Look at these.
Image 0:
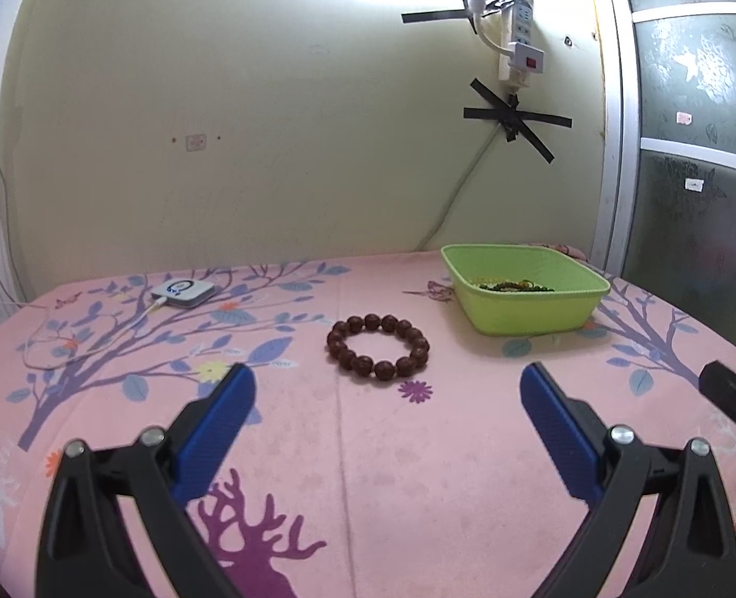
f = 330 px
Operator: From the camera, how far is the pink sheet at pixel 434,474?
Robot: 17.1 centimeters.
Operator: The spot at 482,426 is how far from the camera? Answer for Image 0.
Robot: 20.3 centimeters.
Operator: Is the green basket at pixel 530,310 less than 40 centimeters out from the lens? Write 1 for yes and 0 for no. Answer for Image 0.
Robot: 1
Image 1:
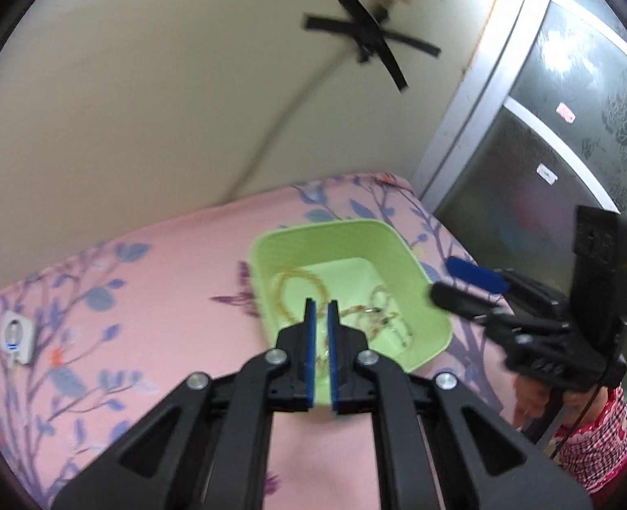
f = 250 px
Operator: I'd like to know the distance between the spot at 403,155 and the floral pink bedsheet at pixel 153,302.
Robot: 47.3 centimeters.
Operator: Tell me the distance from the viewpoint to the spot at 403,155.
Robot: 43.9 centimeters.
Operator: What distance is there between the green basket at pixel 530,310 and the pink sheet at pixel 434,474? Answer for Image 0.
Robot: 18.1 centimeters.
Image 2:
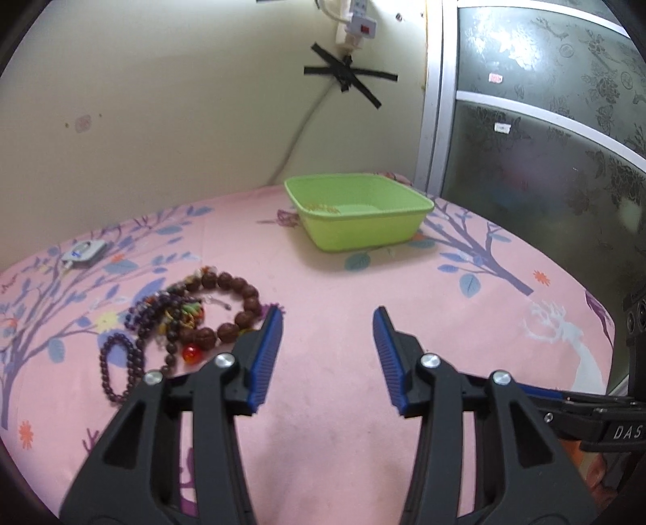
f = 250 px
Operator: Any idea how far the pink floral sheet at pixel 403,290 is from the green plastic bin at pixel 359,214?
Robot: 8.8 centimeters.
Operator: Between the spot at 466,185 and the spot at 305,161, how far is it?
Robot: 38.9 centimeters.
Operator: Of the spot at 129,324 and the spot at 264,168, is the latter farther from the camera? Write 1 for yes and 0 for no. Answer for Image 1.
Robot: 1
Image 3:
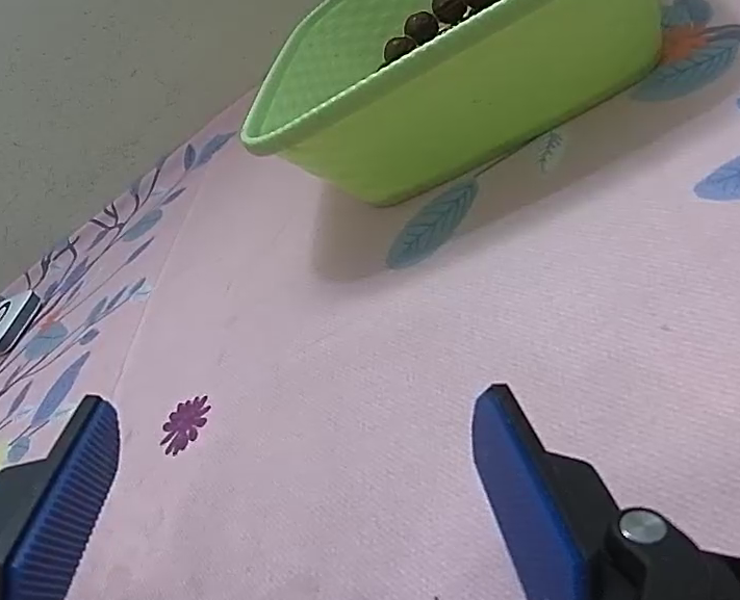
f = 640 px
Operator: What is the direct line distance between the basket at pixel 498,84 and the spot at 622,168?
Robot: 4.8 centimeters.
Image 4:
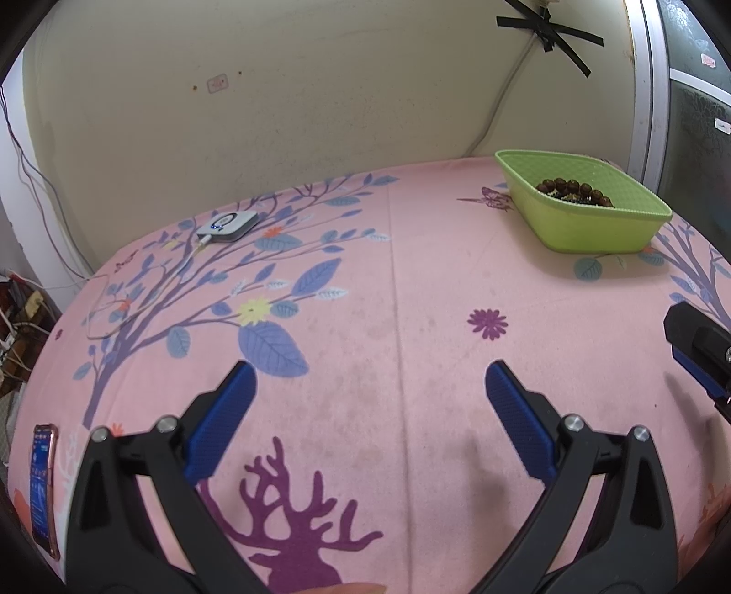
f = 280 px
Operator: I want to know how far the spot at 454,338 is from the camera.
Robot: 16.5 centimeters.
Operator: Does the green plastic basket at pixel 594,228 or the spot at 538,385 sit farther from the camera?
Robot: The green plastic basket at pixel 594,228.
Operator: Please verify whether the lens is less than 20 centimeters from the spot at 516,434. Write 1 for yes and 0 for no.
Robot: 1
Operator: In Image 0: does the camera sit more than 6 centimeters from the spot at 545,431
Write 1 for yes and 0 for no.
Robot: 1
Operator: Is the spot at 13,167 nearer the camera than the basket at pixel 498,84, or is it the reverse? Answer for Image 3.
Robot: The basket at pixel 498,84.
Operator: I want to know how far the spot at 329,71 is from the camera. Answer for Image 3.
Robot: 31.7 centimeters.
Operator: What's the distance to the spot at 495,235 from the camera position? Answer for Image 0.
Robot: 54.0 centimeters.
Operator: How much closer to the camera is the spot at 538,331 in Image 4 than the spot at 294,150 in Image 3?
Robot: 6.0 centimeters.
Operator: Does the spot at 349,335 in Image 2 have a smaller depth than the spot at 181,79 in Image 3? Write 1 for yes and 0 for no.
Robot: 1
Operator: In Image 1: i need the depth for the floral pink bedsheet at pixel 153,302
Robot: 23.1 centimeters.
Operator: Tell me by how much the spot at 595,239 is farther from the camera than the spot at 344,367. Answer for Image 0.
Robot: 30.2 centimeters.
